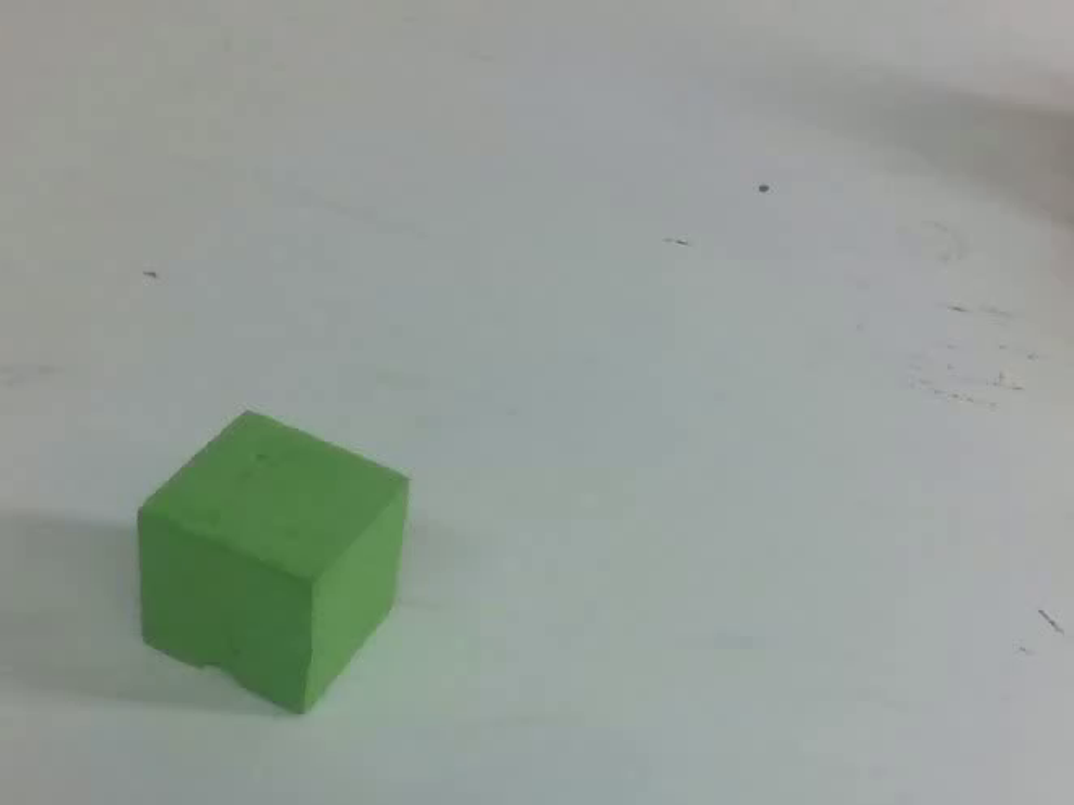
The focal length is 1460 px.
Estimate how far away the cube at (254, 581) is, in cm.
26.7
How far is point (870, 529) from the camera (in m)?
0.337
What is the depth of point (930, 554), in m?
0.335
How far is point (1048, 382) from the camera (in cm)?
39.5
